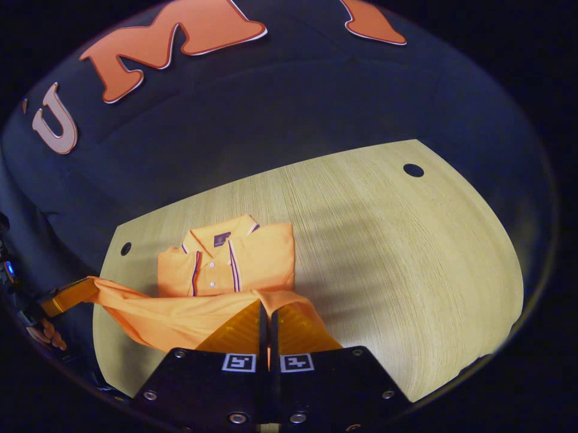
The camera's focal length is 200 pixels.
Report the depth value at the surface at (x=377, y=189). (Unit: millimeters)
365 mm
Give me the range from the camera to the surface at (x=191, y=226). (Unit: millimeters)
406 mm
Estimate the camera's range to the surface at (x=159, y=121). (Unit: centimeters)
28.4 cm
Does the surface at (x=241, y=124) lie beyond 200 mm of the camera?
yes
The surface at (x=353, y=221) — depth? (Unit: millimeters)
327 mm
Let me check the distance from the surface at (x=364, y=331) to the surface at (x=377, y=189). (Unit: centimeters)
29.6 cm
